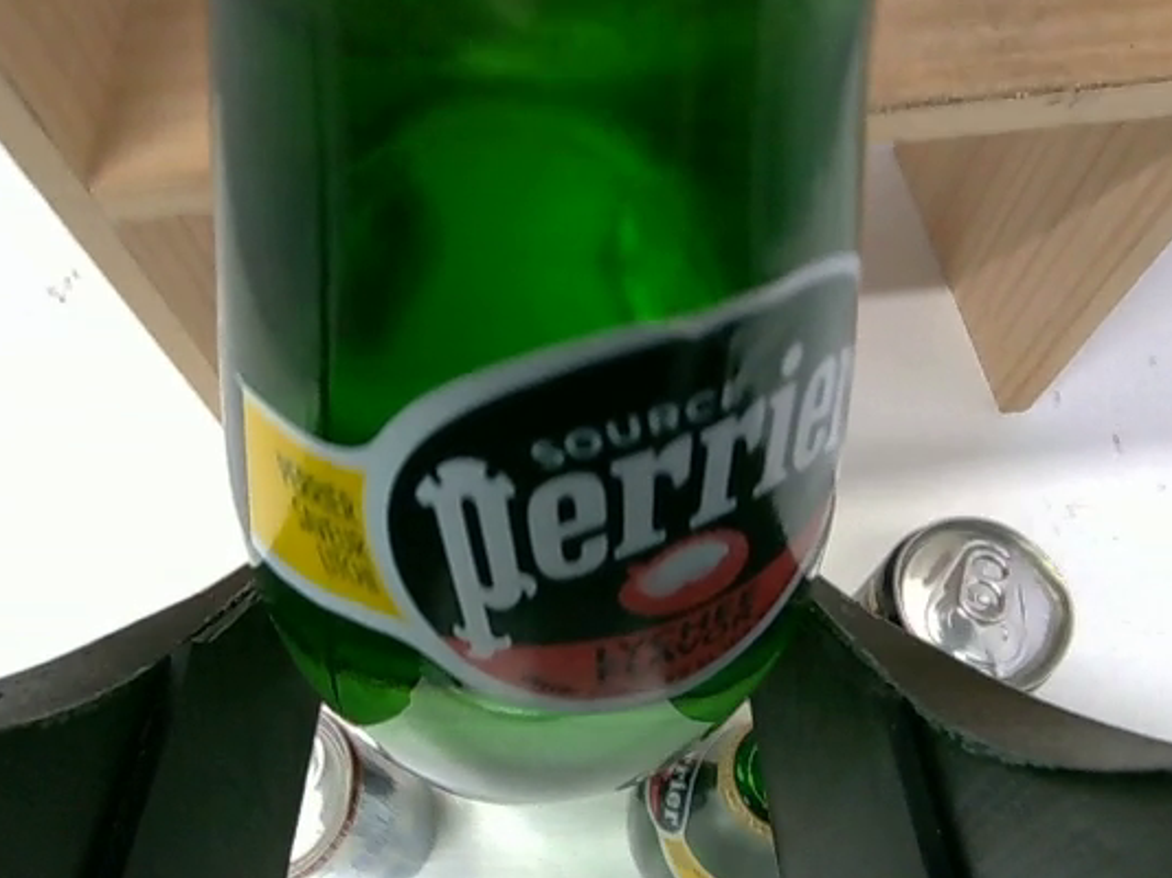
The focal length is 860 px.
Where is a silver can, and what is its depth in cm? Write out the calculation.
Pixel: (966, 600)
Endpoints: (896, 549), (1068, 638)
Size in pixels = sqrt((1068 - 896)^2 + (638 - 549)^2) = 194 px
Real size ≈ 5.5 cm
Depth = focal length * real size / size in pixels = 860 * 5.5 / 194 = 24.4 cm
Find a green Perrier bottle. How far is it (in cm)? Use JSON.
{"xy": [534, 317], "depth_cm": 6.5}
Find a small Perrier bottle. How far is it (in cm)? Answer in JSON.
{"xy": [701, 833], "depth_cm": 24.3}
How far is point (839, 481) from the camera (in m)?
0.436
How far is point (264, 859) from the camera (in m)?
0.099
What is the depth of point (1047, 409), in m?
0.452
